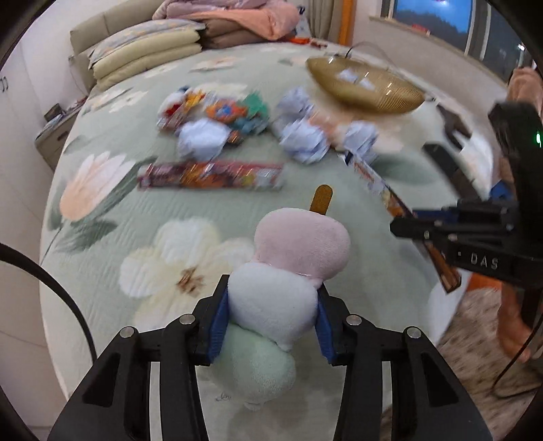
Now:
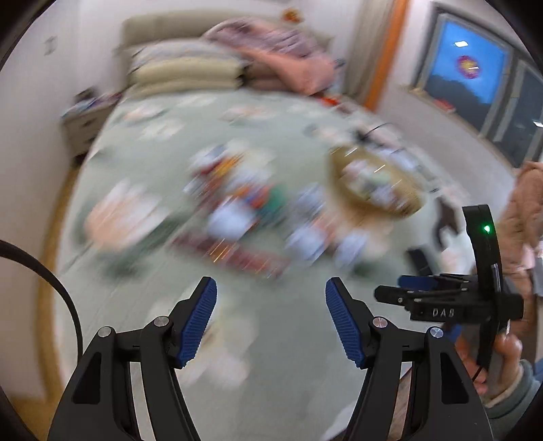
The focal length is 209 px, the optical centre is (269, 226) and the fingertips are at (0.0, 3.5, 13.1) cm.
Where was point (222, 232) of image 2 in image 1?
[196, 153]
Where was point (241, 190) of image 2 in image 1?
[211, 110]
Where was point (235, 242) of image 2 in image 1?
[213, 160]
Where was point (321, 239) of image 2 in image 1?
[321, 131]
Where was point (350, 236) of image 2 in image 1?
[355, 123]
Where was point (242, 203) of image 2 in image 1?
[215, 121]
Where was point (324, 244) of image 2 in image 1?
[327, 137]
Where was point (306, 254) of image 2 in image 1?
[307, 147]
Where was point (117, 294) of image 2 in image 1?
[90, 255]
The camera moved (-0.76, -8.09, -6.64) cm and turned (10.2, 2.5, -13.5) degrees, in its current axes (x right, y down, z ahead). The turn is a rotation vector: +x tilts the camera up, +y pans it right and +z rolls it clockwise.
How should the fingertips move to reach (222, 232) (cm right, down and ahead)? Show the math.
Same point in image 1: (196, 153)
Lens distortion: too large to triangulate
Depth by eye: about 29.4 cm
Right of the camera = (x - centre x) * depth / focal length = (222 - 269) * 29.4 / 209 = -6.6 cm
Down from the camera = (y - centre y) * depth / focal length = (232 - 226) * 29.4 / 209 = 0.8 cm
Offset = (right, down, depth) - fingertips = (-6.6, 0.8, 29.4) - (0.0, 3.5, 13.1) = (-6.6, -2.7, 16.3) cm
Between the fingers? no
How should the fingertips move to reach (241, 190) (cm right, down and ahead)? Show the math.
Same point in image 1: (211, 110)
Lens distortion: too large to triangulate
Depth by eye: about 35.5 cm
Right of the camera: about -4.8 cm
Down from the camera: about -6.3 cm
Offset = (right, down, depth) - fingertips = (-4.8, -6.3, 35.5) - (0.0, 3.5, 13.1) = (-4.8, -9.8, 22.4) cm
Between the fingers? no
